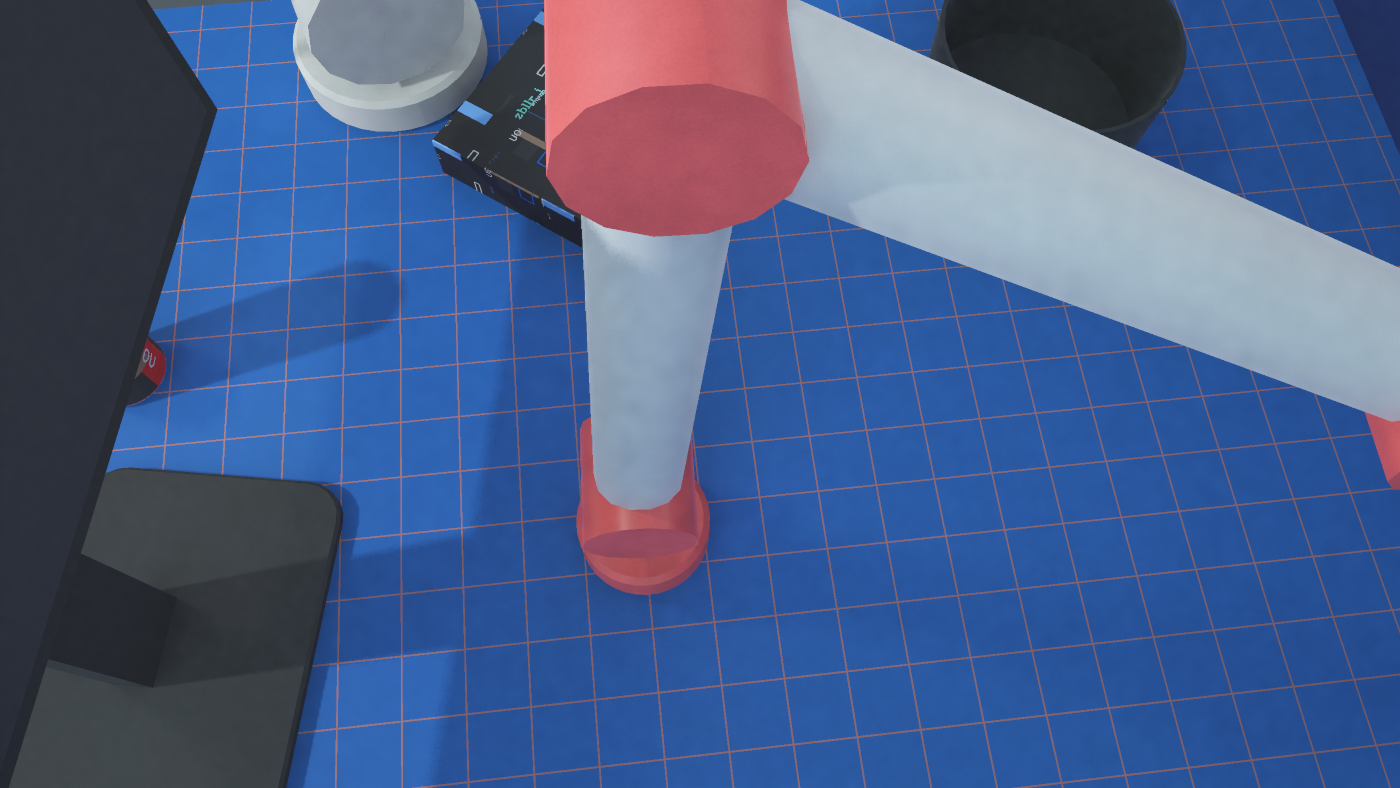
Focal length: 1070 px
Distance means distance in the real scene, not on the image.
Euclidean pixel <1056, 189>–pixel <601, 484>: 32.3 cm
nearer of pixel <601, 484> and pixel <956, 330>: pixel <601, 484>
pixel <1056, 189> camera depth: 28.9 cm
depth of pixel <253, 479>: 69.9 cm
pixel <63, 753> camera depth: 63.3 cm
camera-to-pixel <3, 418> distance: 47.9 cm
